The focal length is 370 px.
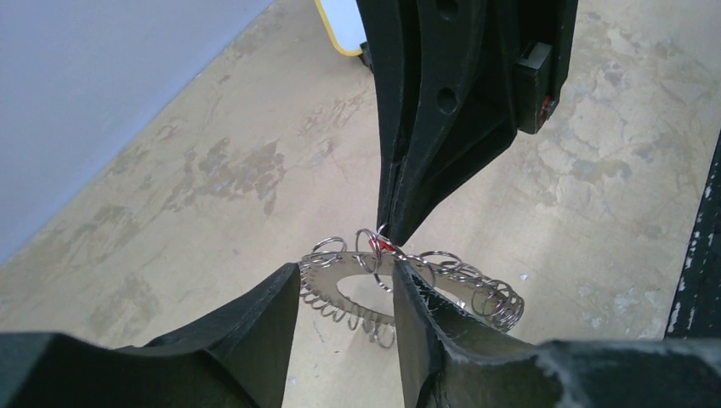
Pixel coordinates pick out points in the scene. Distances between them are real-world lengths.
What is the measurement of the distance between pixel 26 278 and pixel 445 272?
56.5cm

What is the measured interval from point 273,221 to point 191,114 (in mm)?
288

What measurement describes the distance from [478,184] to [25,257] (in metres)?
0.601

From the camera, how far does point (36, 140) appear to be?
51.9 centimetres

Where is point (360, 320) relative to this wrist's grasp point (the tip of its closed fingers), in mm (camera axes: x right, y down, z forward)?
(3, 73, 169)

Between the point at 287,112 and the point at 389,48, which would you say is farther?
the point at 287,112

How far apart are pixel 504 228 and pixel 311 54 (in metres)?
0.409

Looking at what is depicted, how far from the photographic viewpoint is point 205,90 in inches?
23.58

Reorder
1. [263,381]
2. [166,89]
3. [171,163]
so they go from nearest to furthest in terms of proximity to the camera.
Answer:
[263,381], [171,163], [166,89]

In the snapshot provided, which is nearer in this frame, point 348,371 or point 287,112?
point 348,371

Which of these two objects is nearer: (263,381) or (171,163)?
(263,381)

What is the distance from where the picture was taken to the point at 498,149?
17.5 cm

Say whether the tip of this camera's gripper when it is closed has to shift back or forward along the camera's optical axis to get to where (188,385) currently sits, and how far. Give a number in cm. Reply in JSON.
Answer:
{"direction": "back", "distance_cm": 9.5}

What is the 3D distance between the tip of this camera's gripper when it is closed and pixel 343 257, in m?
0.042

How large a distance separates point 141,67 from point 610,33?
0.676 m

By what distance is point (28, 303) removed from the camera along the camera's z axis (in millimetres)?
445

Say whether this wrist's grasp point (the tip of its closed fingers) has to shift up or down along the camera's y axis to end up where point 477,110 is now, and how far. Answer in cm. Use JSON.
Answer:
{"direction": "up", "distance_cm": 6.8}

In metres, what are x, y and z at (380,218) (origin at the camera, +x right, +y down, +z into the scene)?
(0.007, 0.005, 0.175)

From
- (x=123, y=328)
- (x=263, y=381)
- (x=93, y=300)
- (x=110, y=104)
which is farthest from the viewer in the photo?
(x=110, y=104)

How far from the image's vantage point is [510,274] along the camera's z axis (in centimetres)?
30.3

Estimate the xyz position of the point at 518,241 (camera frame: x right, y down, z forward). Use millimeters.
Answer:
(132, 30, 316)

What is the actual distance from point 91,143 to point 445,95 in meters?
0.645

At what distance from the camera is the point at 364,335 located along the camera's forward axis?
310mm

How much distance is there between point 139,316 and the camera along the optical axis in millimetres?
387

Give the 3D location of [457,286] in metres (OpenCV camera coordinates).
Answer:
(0.047, 0.040, 0.187)

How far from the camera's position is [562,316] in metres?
0.275

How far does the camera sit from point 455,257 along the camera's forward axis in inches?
12.67
